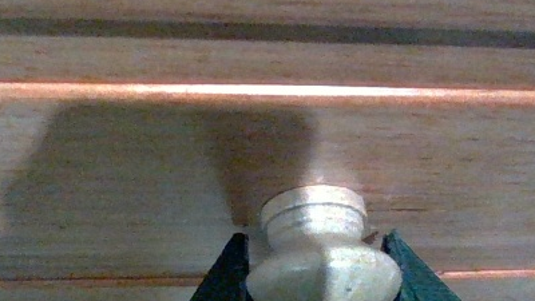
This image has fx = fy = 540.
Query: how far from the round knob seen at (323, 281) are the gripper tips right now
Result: roughly 1.0 inches
